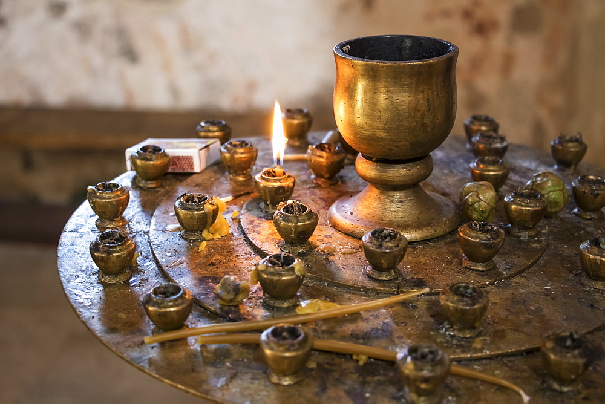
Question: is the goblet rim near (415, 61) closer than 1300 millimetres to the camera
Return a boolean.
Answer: true

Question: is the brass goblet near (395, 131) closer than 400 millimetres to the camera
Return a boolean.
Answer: false

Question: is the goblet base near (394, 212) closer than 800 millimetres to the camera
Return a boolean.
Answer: true

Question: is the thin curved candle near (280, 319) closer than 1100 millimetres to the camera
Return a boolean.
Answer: true

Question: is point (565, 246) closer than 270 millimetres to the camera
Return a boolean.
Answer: false

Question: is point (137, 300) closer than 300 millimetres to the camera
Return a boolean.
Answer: false

